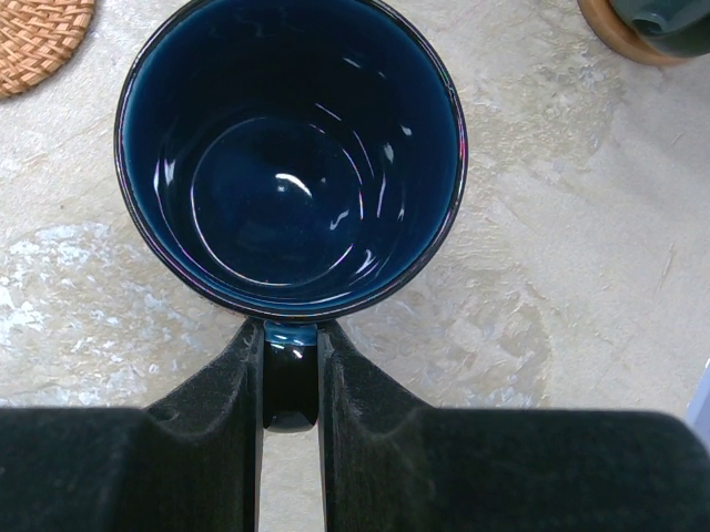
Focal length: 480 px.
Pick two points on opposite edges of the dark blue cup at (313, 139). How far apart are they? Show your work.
Physical size: about 9.0 cm
Edges: (163, 261), (429, 46)
Apparent size = sqrt((429 - 163)^2 + (261 - 46)^2) = 342 px
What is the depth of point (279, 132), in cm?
17.7
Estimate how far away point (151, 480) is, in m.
0.035
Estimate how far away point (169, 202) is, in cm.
15.0
